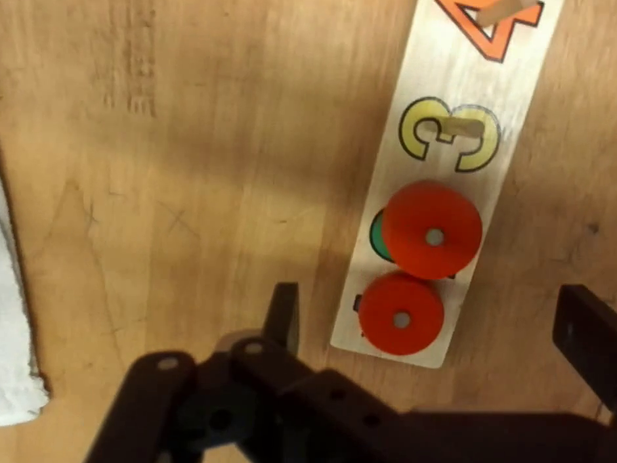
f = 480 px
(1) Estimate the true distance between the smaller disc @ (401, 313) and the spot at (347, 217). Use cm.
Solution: Roughly 4.8 cm in a straight line.
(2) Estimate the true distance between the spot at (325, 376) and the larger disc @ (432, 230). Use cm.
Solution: Roughly 9.9 cm in a straight line.
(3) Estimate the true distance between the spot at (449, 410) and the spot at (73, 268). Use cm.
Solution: Roughly 19.2 cm in a straight line.
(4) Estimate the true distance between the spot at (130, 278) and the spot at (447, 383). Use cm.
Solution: Roughly 16.0 cm in a straight line.
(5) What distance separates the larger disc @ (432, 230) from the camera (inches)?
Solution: The depth is 7.1 in.
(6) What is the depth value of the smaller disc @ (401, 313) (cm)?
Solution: Depth: 19.9 cm.
